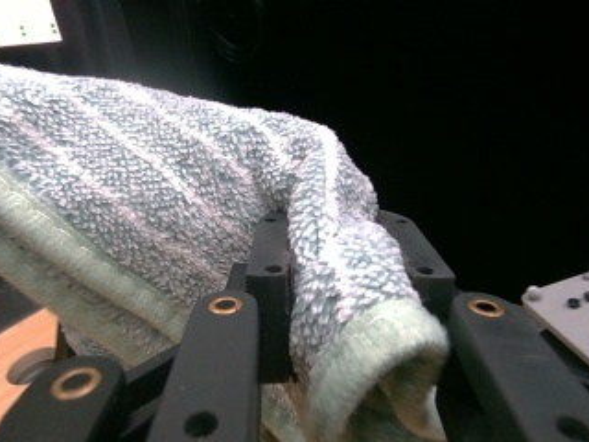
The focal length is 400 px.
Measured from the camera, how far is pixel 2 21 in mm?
1367

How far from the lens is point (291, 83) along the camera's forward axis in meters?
1.193

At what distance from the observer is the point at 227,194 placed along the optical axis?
0.414ft

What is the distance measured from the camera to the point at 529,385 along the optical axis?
2.13 inches

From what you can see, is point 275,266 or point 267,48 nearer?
point 275,266

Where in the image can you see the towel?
(131, 194)

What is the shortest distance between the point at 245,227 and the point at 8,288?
1943 mm

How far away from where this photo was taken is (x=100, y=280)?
0.342 feet

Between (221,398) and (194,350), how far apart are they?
11mm

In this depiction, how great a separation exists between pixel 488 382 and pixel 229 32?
1.391 m

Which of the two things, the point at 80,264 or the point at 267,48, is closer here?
the point at 80,264

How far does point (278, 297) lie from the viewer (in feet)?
0.258

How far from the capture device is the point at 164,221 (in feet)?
0.383

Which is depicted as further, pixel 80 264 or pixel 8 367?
pixel 8 367

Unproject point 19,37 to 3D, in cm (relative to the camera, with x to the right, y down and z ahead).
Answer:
(-98.4, -65.6, 141.5)

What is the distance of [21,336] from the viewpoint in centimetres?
44.6

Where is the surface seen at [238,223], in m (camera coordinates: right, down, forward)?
(-0.017, 0.001, 0.124)

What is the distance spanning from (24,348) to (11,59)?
144.6 centimetres
